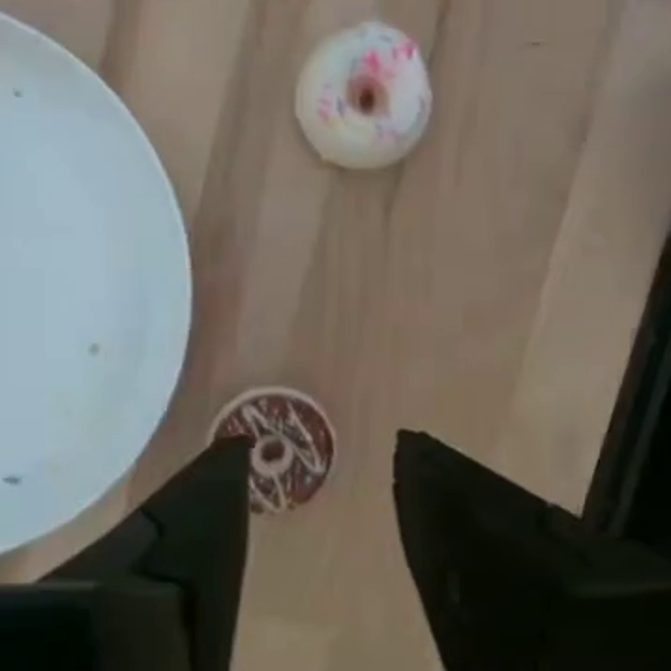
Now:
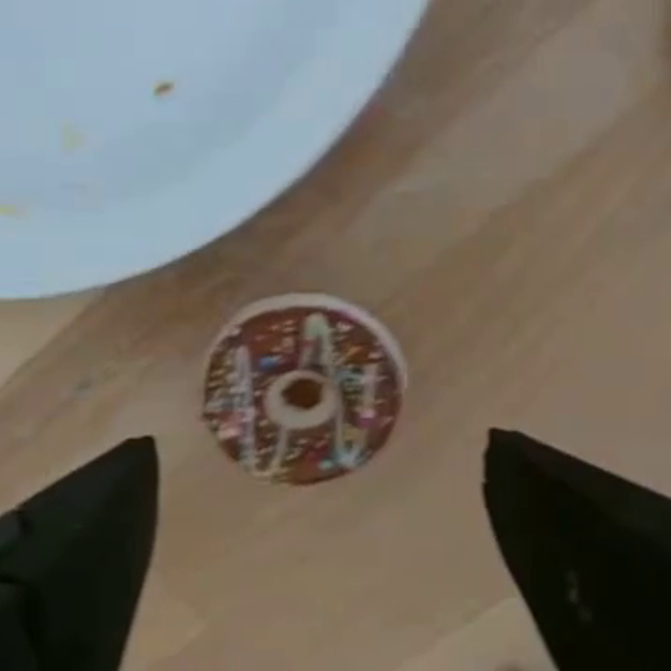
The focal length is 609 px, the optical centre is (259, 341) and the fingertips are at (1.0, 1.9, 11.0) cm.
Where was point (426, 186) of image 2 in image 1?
[258, 301]
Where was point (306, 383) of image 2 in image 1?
[270, 444]
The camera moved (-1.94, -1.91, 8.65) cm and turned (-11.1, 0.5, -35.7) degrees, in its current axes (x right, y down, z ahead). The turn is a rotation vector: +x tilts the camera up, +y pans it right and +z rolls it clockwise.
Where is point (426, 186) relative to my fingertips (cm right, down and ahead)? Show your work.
Match in image 1: (258, 301)
Lens distortion: small
With the camera's turn undone = (258, 301) rotated by (11.1, -0.5, 35.7) degrees = (314, 193)
Shift in x = 314 − 426 = -112 px
Pixels from centre = 314 − 259 = 55 px
Depth = (focal length × move right − pixels from centre × move ahead) / shift = (609 × (-1.94) − 55 × 8.65) / (-112) = (-1181.46 − 475.75) / (-112) = -1657.21 / (-112) = 14.8 cm
Right of the camera = (x − centre x) × depth / focal length = (426 − 259) × 14.8 / 609 = 4.1 cm
Down from the camera = (y − centre y) × depth / focal length = (186 − 341) × 14.8 / 609 = -3.8 cm
Offset = (right, down, depth) − fingertips = (4.1, -3.8, 14.8) − (1.0, 1.9, 11.0) = (3.1, -5.7, 3.8) cm
Between the fingers? no
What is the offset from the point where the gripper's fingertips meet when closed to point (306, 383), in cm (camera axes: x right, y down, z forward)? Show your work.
Match in image 1: (270, 444)
Lens distortion: small
With the camera's turn undone = (270, 444) rotated by (11.1, -0.5, 35.7) degrees = (239, 318)
Shift in x = 239 − 306 = -67 px
Pixels from centre = 239 − 259 = -20 px
Depth = (focal length × move right − pixels from centre × move ahead) / shift = (609 × (-1.94) − (-20) × 8.65) / (-67) = (-1181.46 − (-173)) / (-67) = -1008.46 / (-67) = 15.1 cm
Right of the camera = (x − centre x) × depth / focal length = (306 − 259) × 15.1 / 609 = 1.2 cm
Down from the camera = (y − centre y) × depth / focal length = (383 − 341) × 15.1 / 609 = 1.0 cm
Offset = (right, down, depth) − fingertips = (1.2, 1.0, 15.1) − (1.0, 1.9, 11.0) = (0.2, -0.9, 4.1) cm
Between the fingers? no
